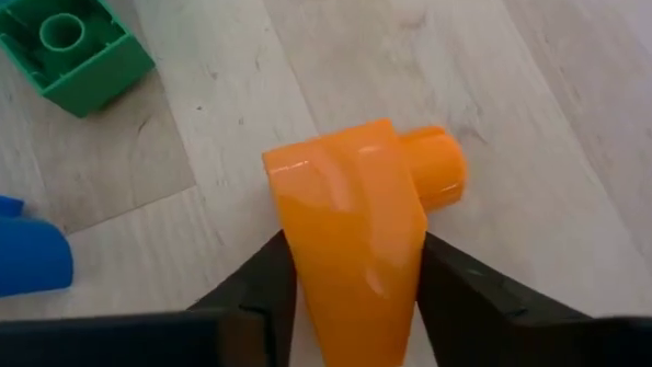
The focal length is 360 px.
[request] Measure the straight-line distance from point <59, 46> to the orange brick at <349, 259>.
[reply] 10.7 centimeters
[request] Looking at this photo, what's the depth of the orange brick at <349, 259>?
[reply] 8.9 centimeters
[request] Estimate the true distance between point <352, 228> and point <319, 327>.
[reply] 2.7 centimeters
